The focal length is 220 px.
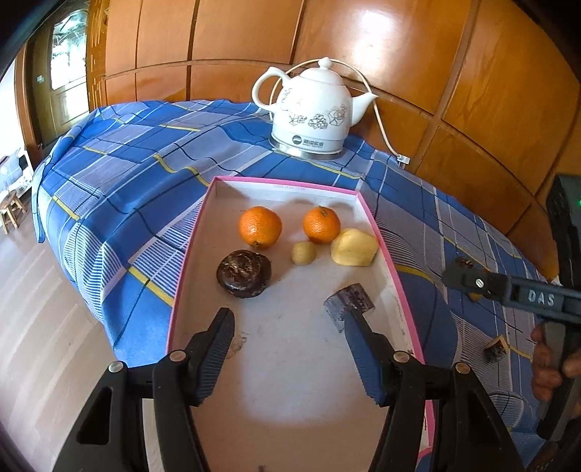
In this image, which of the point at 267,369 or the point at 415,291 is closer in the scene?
the point at 267,369

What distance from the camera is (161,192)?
0.236 meters

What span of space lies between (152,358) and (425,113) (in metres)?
0.657

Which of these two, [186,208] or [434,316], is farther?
[186,208]

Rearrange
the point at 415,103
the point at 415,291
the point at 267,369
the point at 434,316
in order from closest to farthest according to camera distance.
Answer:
the point at 267,369 < the point at 434,316 < the point at 415,291 < the point at 415,103

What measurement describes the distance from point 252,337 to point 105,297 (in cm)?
14.8

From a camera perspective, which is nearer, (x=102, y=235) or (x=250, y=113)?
(x=102, y=235)

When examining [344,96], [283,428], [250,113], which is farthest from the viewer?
[250,113]

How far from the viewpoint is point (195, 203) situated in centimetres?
26.0

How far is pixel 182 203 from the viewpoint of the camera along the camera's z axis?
252mm

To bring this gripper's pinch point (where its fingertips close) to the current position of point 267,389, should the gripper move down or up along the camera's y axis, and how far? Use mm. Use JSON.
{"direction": "down", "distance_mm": 65}

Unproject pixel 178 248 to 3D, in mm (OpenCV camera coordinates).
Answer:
(-112, -5, 208)

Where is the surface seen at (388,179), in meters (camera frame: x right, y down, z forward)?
(0.197, -0.147, 0.393)

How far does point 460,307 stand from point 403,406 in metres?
0.272

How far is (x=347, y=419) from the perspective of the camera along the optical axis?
0.132m

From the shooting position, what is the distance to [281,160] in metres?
0.362

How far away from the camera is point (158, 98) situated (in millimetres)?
629

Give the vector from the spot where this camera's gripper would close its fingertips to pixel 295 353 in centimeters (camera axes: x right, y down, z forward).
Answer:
(0.5, 4.4, 3.3)

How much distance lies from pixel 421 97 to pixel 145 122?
0.716 m

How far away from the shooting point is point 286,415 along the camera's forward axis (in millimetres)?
130

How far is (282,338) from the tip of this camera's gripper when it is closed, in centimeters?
5.2

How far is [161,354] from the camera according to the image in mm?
147

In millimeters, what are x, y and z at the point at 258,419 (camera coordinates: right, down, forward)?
(-21, 118, 125)

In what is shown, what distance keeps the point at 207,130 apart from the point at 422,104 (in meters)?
0.488

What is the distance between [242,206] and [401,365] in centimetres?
23.9

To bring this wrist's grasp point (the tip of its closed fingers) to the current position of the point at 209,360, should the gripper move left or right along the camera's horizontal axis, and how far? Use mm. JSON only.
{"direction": "left", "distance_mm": 30}

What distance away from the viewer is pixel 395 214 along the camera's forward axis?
0.321m
